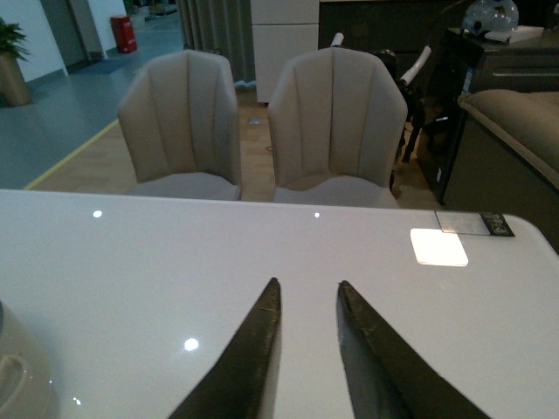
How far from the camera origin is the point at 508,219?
28.32 inches

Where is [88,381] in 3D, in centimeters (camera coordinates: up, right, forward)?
(-21.7, -24.7, 44.5)

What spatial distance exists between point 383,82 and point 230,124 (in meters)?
0.506

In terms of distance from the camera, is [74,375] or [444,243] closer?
[74,375]

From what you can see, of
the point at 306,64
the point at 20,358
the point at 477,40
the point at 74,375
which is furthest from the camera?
the point at 477,40

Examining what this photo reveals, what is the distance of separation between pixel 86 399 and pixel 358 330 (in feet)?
1.571

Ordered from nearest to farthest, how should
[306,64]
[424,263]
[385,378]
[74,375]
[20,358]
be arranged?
[385,378], [20,358], [74,375], [424,263], [306,64]

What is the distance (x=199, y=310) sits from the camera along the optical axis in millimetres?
540

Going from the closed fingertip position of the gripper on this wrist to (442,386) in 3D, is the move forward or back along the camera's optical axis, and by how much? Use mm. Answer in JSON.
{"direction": "back", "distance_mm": 39}

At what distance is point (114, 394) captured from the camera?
1.417 feet

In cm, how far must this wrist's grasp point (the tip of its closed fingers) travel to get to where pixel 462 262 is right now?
61.3

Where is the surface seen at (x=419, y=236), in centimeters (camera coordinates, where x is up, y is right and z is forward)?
(-4.6, 27.3, 67.6)

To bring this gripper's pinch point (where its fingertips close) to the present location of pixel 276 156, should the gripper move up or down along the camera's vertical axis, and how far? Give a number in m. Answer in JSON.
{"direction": "up", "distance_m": 0.218}

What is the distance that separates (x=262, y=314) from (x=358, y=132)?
116.4 cm

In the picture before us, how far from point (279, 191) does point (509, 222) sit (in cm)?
73.1

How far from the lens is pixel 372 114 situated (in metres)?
1.123

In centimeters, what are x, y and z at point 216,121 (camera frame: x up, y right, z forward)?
(31.0, -21.4, 117.3)

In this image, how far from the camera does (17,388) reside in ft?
1.060

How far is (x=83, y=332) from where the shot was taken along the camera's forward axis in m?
0.508

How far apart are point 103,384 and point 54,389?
0.059 metres

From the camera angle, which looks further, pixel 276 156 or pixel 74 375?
pixel 276 156

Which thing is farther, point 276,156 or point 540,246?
point 276,156

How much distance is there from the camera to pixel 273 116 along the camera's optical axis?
1.110 meters

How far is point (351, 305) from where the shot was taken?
0.280 feet

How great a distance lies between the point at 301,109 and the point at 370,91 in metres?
0.225

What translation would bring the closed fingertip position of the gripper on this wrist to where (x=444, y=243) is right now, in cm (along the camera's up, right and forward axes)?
(-3.4, 30.6, 56.0)

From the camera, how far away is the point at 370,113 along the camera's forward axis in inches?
44.29
